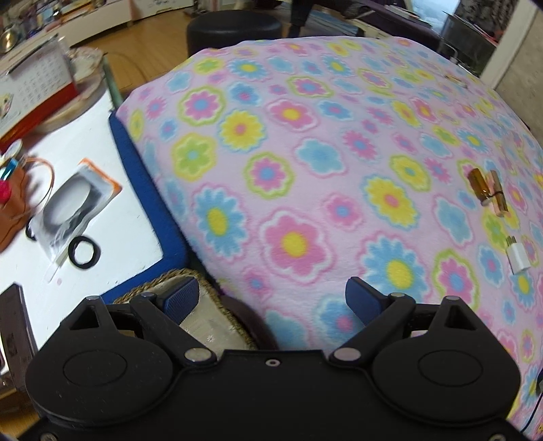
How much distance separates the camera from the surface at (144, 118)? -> 33.7 cm
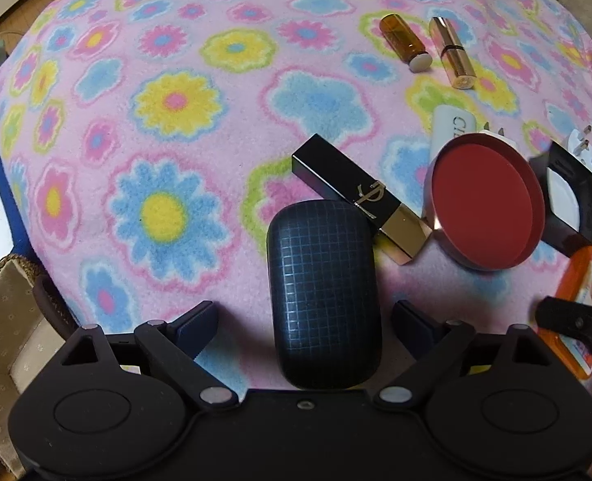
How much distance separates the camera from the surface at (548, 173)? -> 14.5 cm
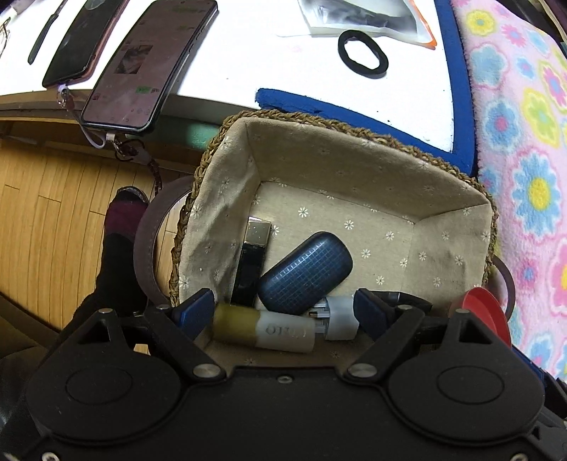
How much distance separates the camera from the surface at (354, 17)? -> 19.3 cm
